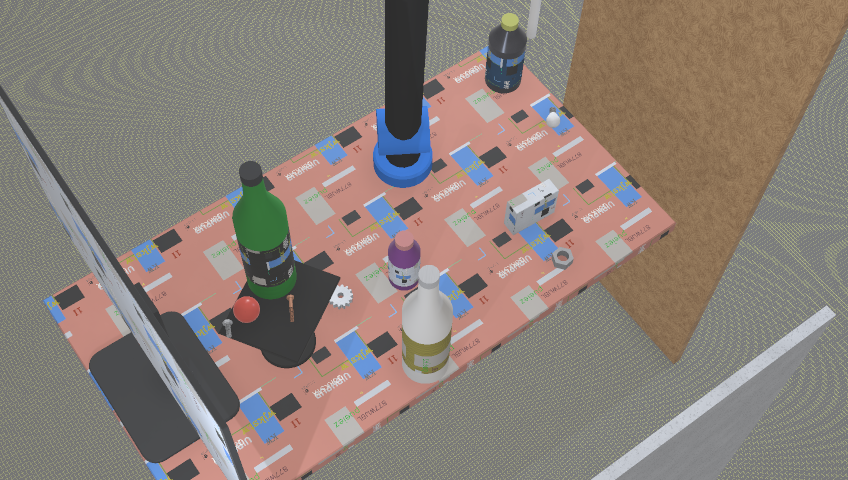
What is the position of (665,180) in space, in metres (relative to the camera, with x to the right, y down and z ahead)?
(0.505, -0.124, 2.446)

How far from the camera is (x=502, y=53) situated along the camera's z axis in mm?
2068

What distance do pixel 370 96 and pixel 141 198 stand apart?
26.97 inches

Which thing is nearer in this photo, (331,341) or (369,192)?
(331,341)

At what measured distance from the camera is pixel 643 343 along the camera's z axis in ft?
9.503

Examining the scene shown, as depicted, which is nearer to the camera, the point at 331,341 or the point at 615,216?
the point at 331,341

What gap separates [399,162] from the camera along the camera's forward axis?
2.026 metres

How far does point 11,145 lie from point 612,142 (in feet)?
5.380

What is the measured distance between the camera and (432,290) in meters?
1.647

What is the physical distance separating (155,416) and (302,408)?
0.229 metres

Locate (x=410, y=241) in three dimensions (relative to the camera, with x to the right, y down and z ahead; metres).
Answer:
(-0.021, 0.002, 1.858)

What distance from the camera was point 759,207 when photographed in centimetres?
310.0

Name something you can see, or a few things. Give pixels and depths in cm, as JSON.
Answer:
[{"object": "monitor", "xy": [126, 358], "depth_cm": 187.8}, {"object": "bottle", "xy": [426, 329], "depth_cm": 170.9}]

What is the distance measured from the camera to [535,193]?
1973 millimetres

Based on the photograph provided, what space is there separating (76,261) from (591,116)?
136.0 cm

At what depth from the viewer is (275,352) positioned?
174.4 cm

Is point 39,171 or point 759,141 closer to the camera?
point 39,171

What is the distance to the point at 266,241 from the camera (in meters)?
1.637
